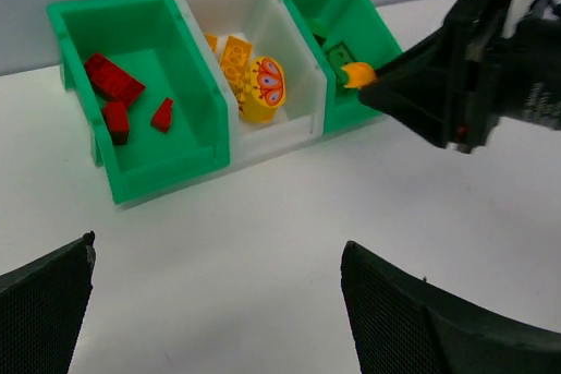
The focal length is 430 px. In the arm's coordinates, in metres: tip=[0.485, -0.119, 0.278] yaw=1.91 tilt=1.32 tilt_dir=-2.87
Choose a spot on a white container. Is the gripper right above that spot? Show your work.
White container: at (247, 10)
Where the gripper would land: (141, 332)
Error right in the picture ≈ 0.078 m
Error up in the picture ≈ 0.357 m
Picture right, in the arm's axes = (cos(yaw), sin(yaw)) = (cos(1.91), sin(1.91)) = (-0.333, 0.943)
Picture up, in the arm's axes = (-sin(yaw), cos(yaw)) = (-0.943, -0.333)
Move = error right · picture right + error up · picture up = 0.078 · (-0.333, 0.943) + 0.357 · (-0.943, -0.333) = (-0.363, -0.045) m
New position = tip + move = (0.485, -0.119) + (-0.363, -0.045) = (0.122, -0.164) m
Length of the move = √((-0.363)² + (-0.045)²) = 0.366 m
Lined up (within 0.02 m)? 0.366 ≥ 0.02, so no
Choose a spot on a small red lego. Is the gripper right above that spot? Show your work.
Small red lego: at (162, 117)
Where the gripper would land: (141, 332)
Error right in the picture ≈ -0.003 m
Error up in the picture ≈ 0.211 m
Picture right, in the arm's axes = (cos(yaw), sin(yaw)) = (cos(1.91), sin(1.91)) = (-0.333, 0.943)
Picture up, in the arm's axes = (-sin(yaw), cos(yaw)) = (-0.943, -0.333)
Move = error right · picture right + error up · picture up = -0.003 · (-0.333, 0.943) + 0.211 · (-0.943, -0.333) = (-0.198, -0.073) m
New position = tip + move = (0.485, -0.119) + (-0.198, -0.073) = (0.287, -0.192) m
Length of the move = √((-0.198)² + (-0.073)²) = 0.211 m
Lined up (within 0.02 m)? 0.211 ≥ 0.02, so no
